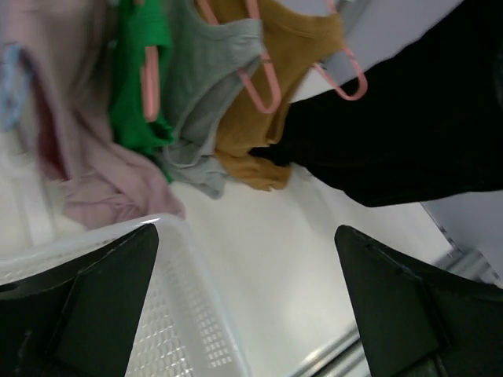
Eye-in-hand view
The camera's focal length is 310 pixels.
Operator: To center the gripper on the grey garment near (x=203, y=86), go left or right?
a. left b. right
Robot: a
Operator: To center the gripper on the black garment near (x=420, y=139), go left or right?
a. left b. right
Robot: b
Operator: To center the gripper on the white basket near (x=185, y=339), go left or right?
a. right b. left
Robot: b
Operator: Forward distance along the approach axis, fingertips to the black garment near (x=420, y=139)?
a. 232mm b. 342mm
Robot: a
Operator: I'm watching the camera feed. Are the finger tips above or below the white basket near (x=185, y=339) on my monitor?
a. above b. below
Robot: a
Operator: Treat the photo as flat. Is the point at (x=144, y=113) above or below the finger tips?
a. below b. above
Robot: b
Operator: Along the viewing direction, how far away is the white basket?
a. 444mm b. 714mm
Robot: a
